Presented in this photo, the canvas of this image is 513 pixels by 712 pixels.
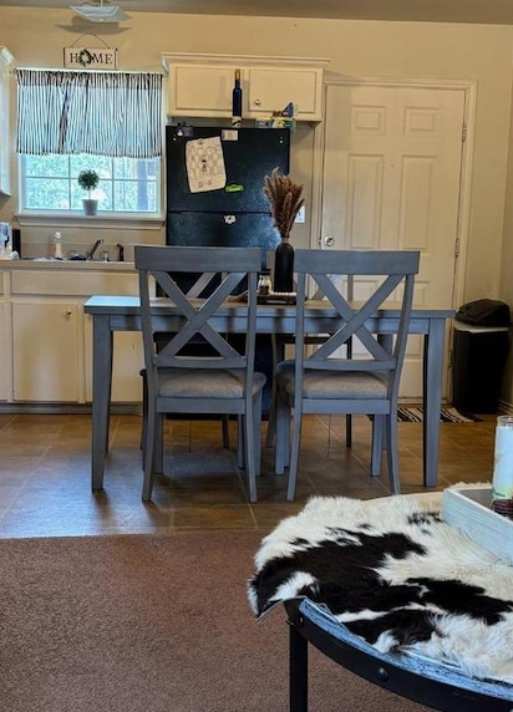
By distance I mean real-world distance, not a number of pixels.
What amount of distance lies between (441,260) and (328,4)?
1.79 meters

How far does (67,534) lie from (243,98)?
320cm

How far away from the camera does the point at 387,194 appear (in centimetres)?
547

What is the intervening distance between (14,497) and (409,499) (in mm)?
2036

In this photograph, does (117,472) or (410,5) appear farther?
(410,5)

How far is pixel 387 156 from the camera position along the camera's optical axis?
544cm

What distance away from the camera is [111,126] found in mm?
5243

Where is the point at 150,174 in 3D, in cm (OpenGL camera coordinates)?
(-71, 121, -539)

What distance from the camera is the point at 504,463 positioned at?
140cm

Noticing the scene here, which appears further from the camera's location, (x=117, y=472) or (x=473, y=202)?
(x=473, y=202)

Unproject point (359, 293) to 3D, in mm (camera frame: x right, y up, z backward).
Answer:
(686, 419, -5426)

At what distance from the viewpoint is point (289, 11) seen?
204 inches

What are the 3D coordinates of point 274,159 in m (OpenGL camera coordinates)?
(0.11, 1.19, -4.95)

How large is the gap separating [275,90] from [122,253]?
4.55 feet

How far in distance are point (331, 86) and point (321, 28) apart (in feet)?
1.21

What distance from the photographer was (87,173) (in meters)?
5.09

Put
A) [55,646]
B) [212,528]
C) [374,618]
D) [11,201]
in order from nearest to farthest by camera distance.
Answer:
1. [374,618]
2. [55,646]
3. [212,528]
4. [11,201]

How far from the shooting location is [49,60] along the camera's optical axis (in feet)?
16.9

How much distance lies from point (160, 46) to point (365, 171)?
5.09 feet

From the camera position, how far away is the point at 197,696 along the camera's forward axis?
170 centimetres

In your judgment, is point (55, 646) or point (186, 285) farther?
point (186, 285)

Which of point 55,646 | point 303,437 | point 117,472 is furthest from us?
point 303,437

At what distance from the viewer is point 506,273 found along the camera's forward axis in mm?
5454
